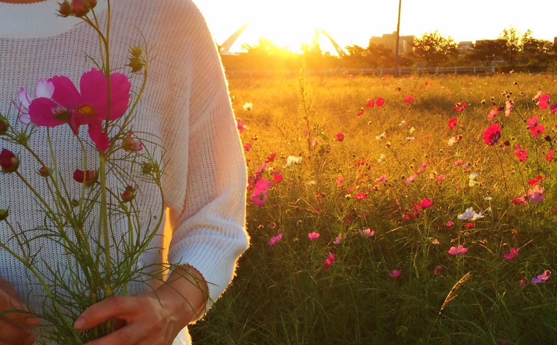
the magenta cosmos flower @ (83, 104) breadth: 80mm.
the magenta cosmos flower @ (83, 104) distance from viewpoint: 687mm.
